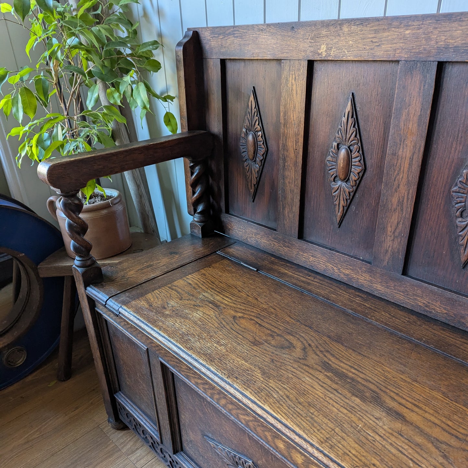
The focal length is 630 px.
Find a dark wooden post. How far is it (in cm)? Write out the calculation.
Position in the image: (87, 304)
Opposite edges: (68, 192), (113, 428)
Span in the image = sqrt((113 - 68)**2 + (428 - 192)**2) = 240 px
Physical span ~ 48.2 cm
Distance = focal length * physical span / span in the image = 630 * 48.2 / 240 = 126.5 cm
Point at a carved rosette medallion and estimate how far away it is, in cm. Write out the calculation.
Position in the image: (345, 161)
Opposite edges: (338, 226), (352, 93)
Span in the image = sqrt((352 - 338)**2 + (226 - 93)**2) = 134 px
Physical span ~ 25.0 cm
Distance = focal length * physical span / span in the image = 630 * 25.0 / 134 = 117.5 cm
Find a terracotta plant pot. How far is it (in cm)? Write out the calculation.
Position in the image: (98, 225)
Opposite edges: (47, 208), (130, 234)
Span in the image = sqrt((130 - 47)**2 + (234 - 208)**2) = 87 px
Physical span ~ 20.7 cm
Distance = focal length * physical span / span in the image = 630 * 20.7 / 87 = 149.9 cm
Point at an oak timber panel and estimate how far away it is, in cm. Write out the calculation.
Position in the image: (373, 149)
Opposite edges: (338, 250), (356, 62)
Span in the image = sqrt((356 - 338)**2 + (250 - 62)**2) = 189 px
Physical span ~ 35.0 cm
Distance = focal length * physical span / span in the image = 630 * 35.0 / 189 = 116.7 cm
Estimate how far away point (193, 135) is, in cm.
134.5
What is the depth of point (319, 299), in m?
1.18
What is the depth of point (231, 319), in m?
1.14
